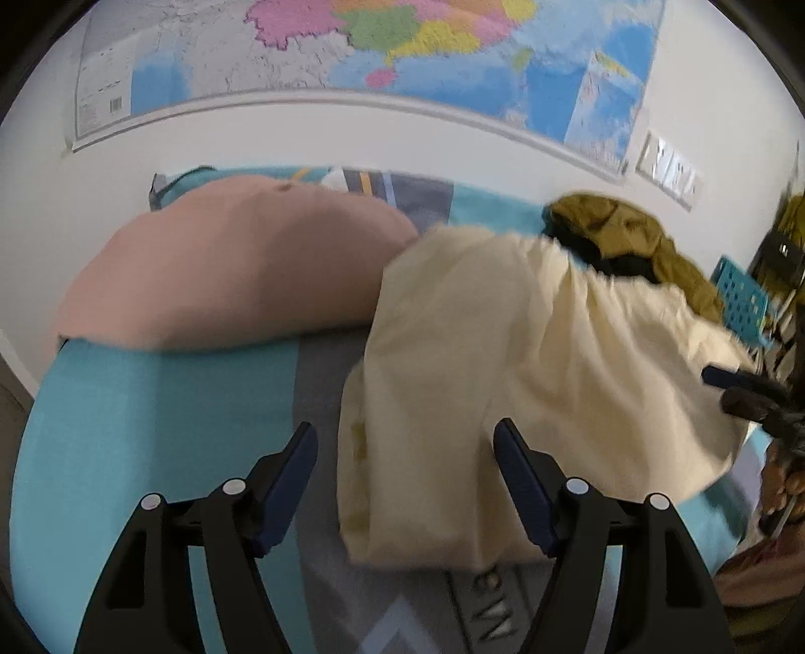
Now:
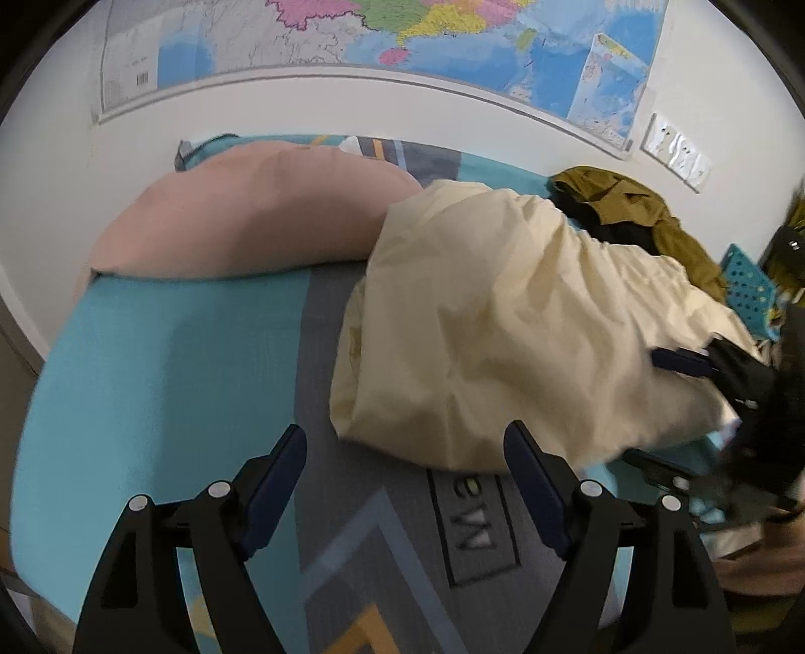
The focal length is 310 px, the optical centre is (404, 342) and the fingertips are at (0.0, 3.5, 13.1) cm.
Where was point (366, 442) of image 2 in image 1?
[383, 562]
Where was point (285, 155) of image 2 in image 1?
[266, 196]
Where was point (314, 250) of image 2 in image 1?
[301, 315]
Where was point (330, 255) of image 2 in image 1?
[319, 321]
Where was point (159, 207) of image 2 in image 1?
[132, 254]
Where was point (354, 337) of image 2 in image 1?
[357, 437]
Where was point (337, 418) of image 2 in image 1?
[349, 532]
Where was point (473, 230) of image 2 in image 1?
[480, 287]
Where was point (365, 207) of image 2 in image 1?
[356, 257]
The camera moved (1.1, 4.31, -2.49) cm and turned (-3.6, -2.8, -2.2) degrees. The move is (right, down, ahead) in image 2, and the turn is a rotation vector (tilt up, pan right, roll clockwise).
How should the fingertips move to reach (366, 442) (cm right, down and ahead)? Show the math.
Same point in image 1: (383, 562)
Lens distortion: too large to triangulate
Depth ≈ 14.0 cm
Right of the camera ≈ -1.8 cm
Down from the camera ≈ 4.7 cm
From the fingertips = (right, down, depth) - fingertips = (-1.8, 4.7, 14.0) - (0.0, 3.5, 13.1) = (-1.8, 1.2, 0.9) cm
Between the fingers? maybe
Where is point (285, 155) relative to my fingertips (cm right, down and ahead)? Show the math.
Same point in image 1: (266, 196)
Lens distortion: too large to triangulate
Depth ≈ 20.1 cm
Right of the camera ≈ -9.5 cm
Down from the camera ≈ -15.0 cm
From the fingertips = (right, down, depth) - fingertips = (-9.5, -15.0, 20.1) - (0.0, 3.5, 13.1) = (-9.5, -18.5, 7.0) cm
Between the fingers? no
